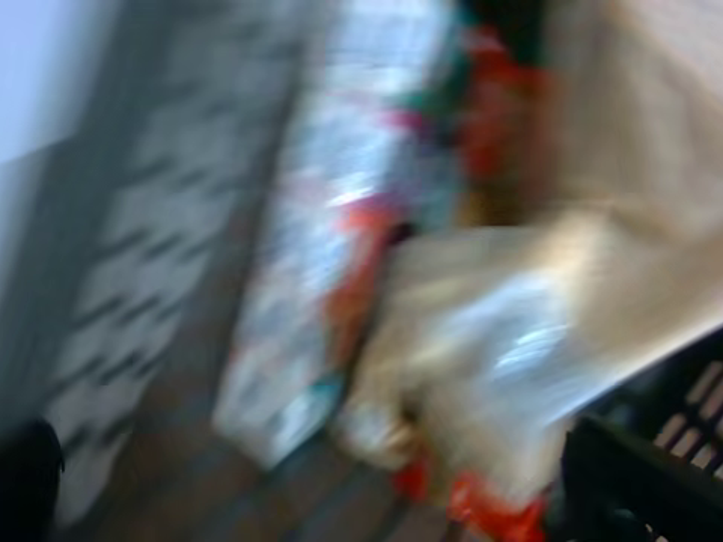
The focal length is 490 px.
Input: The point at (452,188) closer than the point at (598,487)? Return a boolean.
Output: False
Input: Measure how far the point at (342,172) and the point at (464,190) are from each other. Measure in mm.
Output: 76 mm
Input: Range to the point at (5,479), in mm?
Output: 67 mm
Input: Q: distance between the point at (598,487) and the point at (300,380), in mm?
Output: 224 mm
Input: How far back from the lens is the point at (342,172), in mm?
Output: 274 mm
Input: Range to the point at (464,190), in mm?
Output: 298 mm
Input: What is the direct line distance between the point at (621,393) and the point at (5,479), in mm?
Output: 325 mm
